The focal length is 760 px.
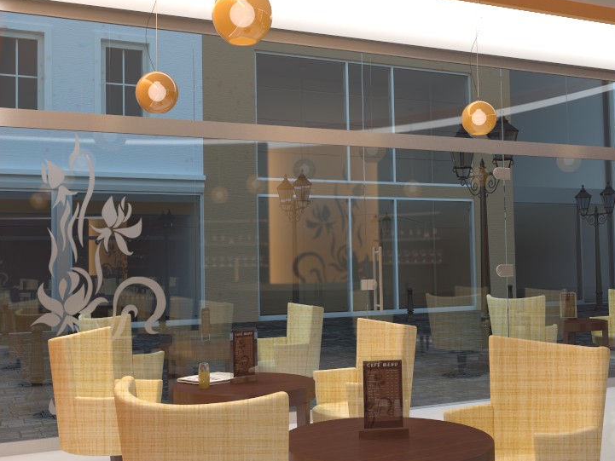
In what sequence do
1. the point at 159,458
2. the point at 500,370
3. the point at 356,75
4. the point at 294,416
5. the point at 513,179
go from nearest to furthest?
the point at 159,458 < the point at 500,370 < the point at 294,416 < the point at 356,75 < the point at 513,179

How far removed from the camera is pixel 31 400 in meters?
5.80

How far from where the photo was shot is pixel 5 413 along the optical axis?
5.72 meters

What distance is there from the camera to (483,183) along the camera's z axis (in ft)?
25.2

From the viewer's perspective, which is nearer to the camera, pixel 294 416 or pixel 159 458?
pixel 159 458

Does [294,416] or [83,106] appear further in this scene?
[294,416]

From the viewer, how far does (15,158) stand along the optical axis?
5840mm

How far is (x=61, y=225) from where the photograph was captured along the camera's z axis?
19.5ft

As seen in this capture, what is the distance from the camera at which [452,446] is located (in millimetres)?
2951

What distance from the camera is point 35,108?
592 cm

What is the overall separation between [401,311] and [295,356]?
3.81ft

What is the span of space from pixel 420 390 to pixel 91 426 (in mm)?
3804

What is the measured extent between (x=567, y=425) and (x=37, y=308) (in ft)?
13.2

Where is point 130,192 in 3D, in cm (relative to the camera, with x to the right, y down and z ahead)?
(-144, -31, 619)

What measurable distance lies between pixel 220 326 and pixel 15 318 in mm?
1633

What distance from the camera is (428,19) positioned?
739 centimetres

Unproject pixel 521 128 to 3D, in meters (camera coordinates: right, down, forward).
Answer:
(2.25, -1.07, 7.91)

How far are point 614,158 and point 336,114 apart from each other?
347 centimetres

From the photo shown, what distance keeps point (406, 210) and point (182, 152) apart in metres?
2.25

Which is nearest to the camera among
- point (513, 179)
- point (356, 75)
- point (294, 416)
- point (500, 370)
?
point (500, 370)

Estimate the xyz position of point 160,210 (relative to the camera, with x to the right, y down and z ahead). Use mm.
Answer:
(-1217, -163, 6287)

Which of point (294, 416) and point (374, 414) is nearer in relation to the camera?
point (374, 414)

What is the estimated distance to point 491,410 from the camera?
3790 mm
